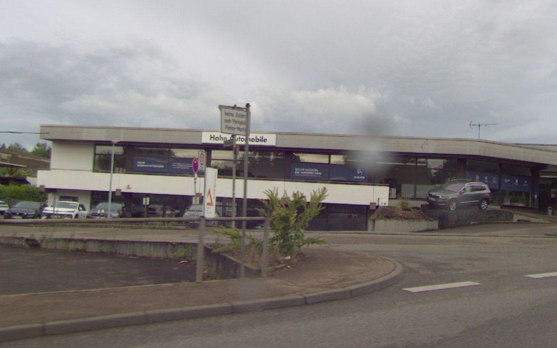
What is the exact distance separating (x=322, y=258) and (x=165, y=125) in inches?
1101

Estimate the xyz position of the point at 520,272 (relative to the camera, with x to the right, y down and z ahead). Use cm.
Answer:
(413, 163, 858)

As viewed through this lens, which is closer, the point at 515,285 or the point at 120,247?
the point at 515,285

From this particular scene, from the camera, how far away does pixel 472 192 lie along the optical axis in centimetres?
3036

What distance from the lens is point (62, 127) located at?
36.1m

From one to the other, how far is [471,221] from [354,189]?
7.58 m

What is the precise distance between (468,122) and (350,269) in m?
40.0

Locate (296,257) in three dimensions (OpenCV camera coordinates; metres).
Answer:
(0.32, 1.48, 9.13)

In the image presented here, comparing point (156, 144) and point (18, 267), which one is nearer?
point (18, 267)

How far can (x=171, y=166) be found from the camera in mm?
36839

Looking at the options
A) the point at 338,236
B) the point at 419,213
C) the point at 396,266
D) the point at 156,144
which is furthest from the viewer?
the point at 156,144

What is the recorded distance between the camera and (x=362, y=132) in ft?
110

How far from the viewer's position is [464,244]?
44.1 feet

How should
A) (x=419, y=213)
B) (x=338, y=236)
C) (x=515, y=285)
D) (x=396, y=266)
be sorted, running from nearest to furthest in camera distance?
(x=515, y=285)
(x=396, y=266)
(x=338, y=236)
(x=419, y=213)

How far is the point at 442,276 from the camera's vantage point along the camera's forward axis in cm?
814

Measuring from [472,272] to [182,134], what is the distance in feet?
94.7

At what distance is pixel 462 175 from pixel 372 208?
819cm

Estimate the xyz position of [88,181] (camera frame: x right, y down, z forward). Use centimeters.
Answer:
(-1390, 51, 3568)

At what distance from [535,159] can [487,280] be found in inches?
1269

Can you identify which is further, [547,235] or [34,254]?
[547,235]

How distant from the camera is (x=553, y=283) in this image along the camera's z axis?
7702mm

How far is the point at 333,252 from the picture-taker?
33.6 feet

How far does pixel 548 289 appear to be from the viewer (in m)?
7.24
